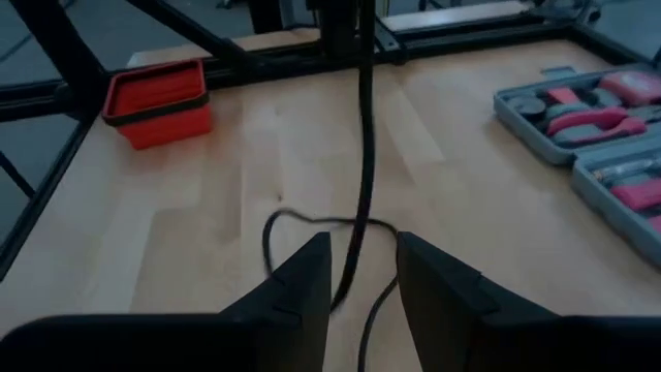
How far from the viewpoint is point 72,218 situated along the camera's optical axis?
333mm

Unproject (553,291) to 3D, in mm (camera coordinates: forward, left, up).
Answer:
(246, -163, -77)

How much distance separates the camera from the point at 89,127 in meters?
0.451

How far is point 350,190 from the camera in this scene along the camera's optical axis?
1.095ft

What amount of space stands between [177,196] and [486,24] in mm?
557

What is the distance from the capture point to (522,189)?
31.9 cm

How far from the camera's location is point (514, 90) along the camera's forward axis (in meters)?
0.400

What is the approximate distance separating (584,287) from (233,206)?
0.992 feet

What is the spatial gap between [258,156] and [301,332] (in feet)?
1.119

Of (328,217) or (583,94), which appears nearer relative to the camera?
(328,217)

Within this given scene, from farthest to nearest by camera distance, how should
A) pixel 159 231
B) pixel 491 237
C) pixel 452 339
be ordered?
pixel 159 231, pixel 491 237, pixel 452 339

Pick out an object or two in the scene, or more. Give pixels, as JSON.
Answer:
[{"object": "thin black cord", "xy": [368, 134]}]

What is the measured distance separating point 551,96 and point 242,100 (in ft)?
1.304

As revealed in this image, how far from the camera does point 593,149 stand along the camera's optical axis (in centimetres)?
31.6

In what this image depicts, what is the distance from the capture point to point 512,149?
1.182ft

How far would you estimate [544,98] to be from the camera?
0.396 meters

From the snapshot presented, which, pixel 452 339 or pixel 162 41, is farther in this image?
pixel 162 41

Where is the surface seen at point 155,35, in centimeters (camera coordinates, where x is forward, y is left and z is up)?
(283.0, 152.0, 130.0)
